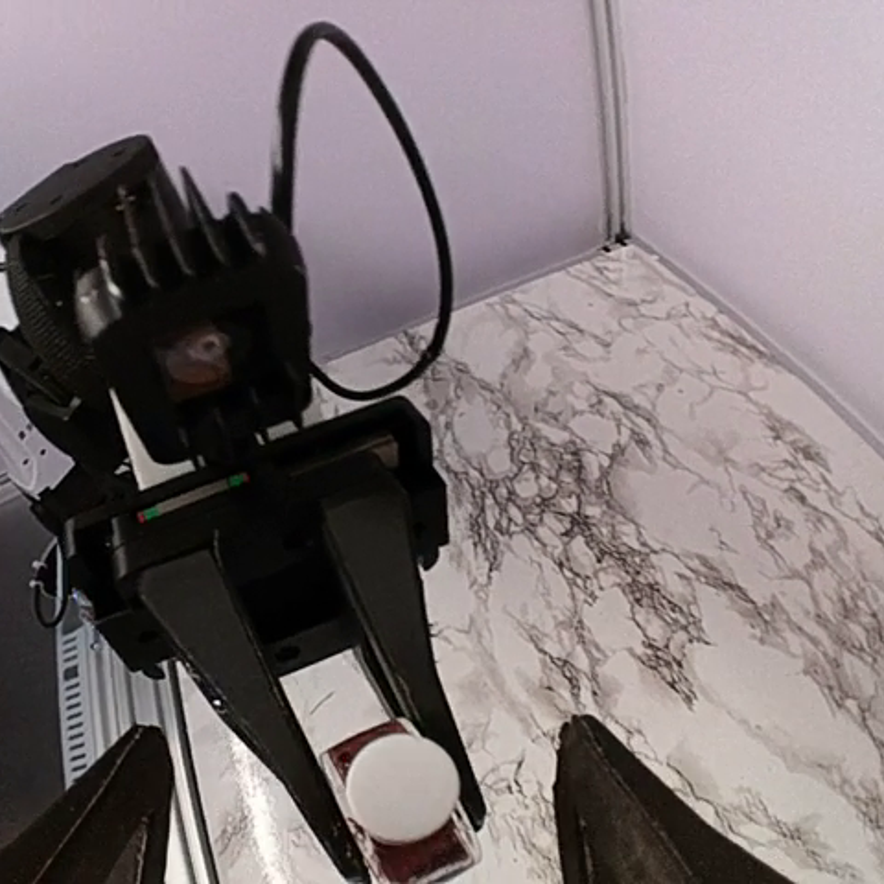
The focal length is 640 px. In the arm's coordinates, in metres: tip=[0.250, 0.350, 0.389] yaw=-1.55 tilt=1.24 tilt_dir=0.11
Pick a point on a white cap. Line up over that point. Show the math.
White cap: at (402, 778)
Spot straight below the gripper: (362, 759)
Gap right in the image ~ 0.008 m
Gap up in the image ~ -0.006 m
Image right, in the arm's axes = (cos(yaw), sin(yaw)) = (cos(-1.55), sin(-1.55)) = (0.021, -1.000)
Image up, in the arm's axes = (-sin(yaw), cos(yaw)) = (1.000, 0.021)
Move = gap right * image right + gap up * image up = 0.008 * (0.021, -1.000) + (-0.006) * (1.000, 0.021) = (-0.006, -0.008) m
New position = tip + move = (0.250, 0.350) + (-0.006, -0.008) = (0.244, 0.342) m
Distance to move = sqrt((-0.006)**2 + (-0.008)**2) = 0.010 m
Already lined up (within 0.02 m)? 0.010 < 0.02, so yes
